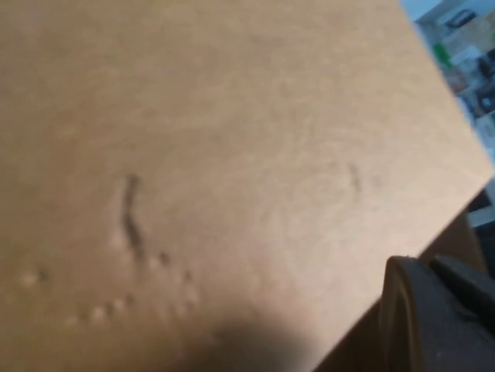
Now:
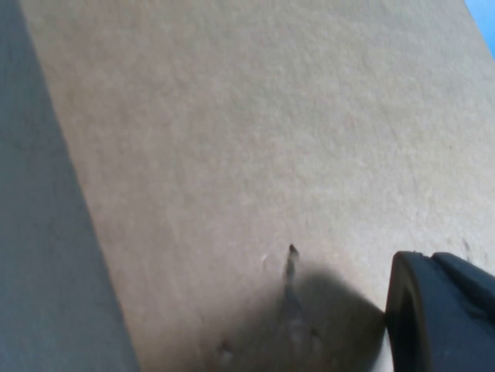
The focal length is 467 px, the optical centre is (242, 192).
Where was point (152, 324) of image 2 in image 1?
out of view
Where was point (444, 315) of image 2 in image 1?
on the gripper
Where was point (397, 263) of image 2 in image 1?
on the gripper
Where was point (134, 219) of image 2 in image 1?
out of view
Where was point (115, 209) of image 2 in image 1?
out of view
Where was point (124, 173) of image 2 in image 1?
out of view
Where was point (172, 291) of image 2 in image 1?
out of view
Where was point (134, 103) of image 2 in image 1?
out of view
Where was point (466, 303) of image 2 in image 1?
on the gripper
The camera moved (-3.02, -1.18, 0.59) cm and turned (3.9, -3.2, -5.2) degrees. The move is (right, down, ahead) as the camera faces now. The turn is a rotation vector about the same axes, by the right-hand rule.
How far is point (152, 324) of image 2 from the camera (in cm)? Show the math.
Same point in image 1: out of view, so can't triangulate
Estimated depth ≈ 8.2 cm
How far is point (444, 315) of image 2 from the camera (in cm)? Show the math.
Same point in image 1: it moves with the camera, so can't triangulate
Estimated depth ≈ 8.5 cm
